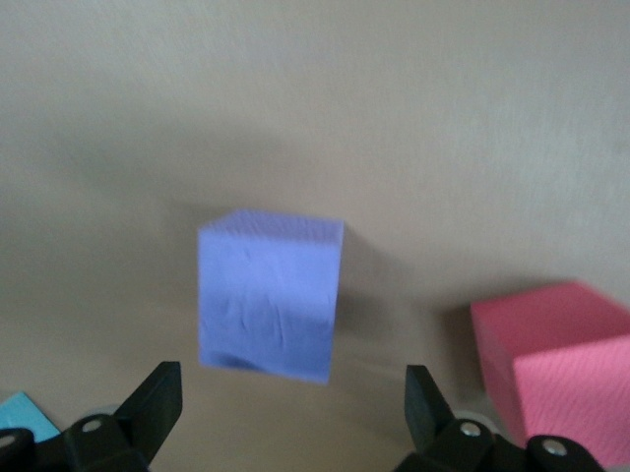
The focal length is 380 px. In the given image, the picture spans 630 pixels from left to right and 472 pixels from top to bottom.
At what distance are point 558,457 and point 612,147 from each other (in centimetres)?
16.4

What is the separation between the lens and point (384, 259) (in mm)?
211

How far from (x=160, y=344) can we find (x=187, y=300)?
0.119 ft

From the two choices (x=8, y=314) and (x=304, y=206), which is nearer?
(x=304, y=206)

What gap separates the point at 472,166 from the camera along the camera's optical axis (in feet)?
0.643

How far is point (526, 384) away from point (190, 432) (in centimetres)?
20.5

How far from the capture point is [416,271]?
0.211 metres

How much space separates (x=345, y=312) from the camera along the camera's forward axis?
221 mm

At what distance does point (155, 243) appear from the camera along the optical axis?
221mm

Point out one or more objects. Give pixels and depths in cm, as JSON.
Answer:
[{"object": "red block", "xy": [551, 364], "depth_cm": 15.6}]

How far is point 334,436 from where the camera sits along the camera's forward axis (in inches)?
9.45

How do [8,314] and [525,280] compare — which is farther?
[8,314]

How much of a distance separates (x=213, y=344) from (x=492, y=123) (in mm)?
171

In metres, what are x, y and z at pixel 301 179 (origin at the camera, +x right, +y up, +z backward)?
(-0.009, 0.033, -0.205)

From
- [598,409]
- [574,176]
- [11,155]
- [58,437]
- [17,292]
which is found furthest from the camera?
[17,292]

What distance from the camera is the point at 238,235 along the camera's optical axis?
0.155m

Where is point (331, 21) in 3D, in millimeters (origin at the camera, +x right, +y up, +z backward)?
(6, 108, -186)

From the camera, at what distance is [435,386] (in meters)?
0.129
